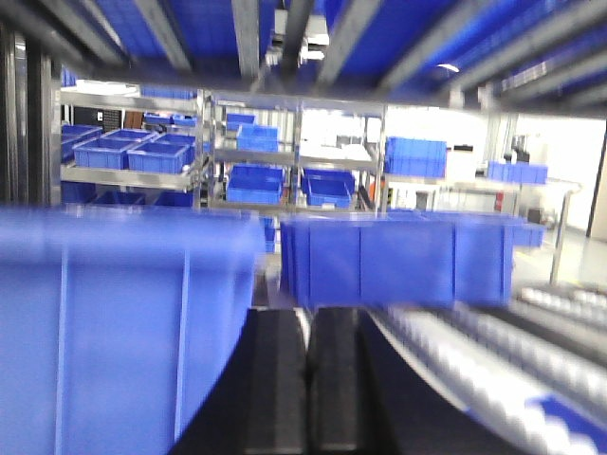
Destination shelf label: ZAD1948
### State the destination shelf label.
ZAD1948

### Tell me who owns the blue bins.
Can't tell from the photo.

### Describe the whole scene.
Blue bins and crates sit on metal shelving in a bright indoor space, with some large ones close to the camera and blurred. Rows of rollers or rails run along the right side and across the top. A dark gripper shape is visible at the bottom centre.

### The surface at (232, 37) and the surface at (575, 105): distance? [mm]
~723 mm

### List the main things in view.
Blue bins, metal shelving, roller-like rails, dark gripper

